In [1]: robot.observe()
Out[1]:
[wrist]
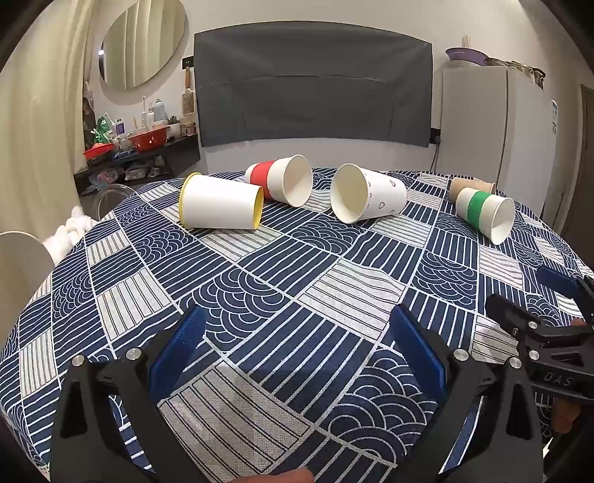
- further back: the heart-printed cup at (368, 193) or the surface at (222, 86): The surface at (222, 86).
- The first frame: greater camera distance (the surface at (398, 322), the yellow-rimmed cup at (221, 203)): The yellow-rimmed cup at (221, 203).
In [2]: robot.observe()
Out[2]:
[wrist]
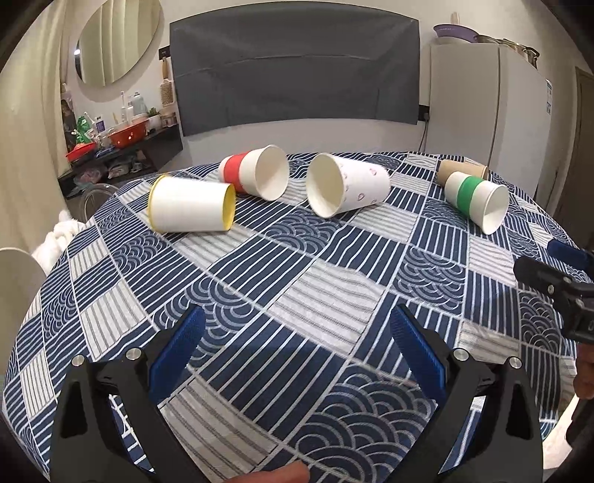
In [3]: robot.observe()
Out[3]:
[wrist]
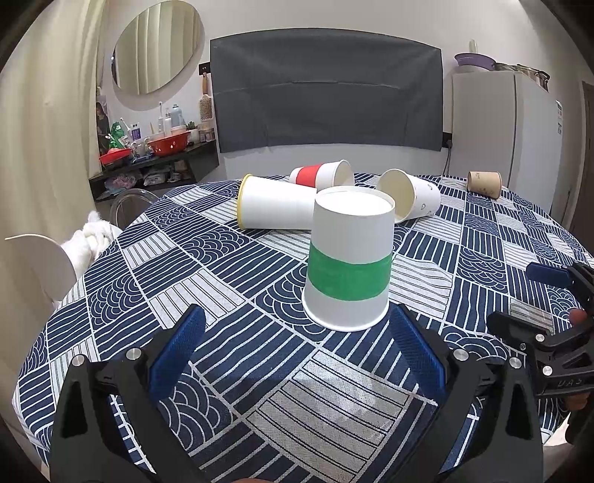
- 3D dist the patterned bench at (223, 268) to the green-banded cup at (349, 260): 14.8cm.
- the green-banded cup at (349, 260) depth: 13.7cm.
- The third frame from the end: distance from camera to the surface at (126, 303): 16.8cm.
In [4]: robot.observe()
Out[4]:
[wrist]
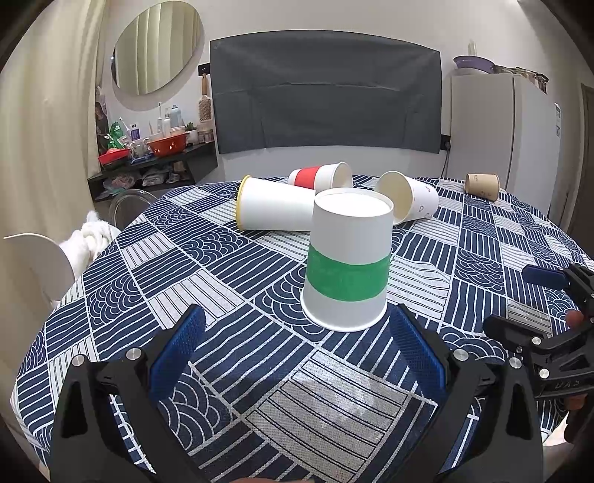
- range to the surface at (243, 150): 103.1cm.
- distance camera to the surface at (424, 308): 17.4cm.
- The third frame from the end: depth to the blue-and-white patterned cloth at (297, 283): 19.6cm.
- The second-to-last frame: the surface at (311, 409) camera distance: 11.0cm.
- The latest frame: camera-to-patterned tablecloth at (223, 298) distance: 19.7cm.
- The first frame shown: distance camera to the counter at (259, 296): 18.7cm.
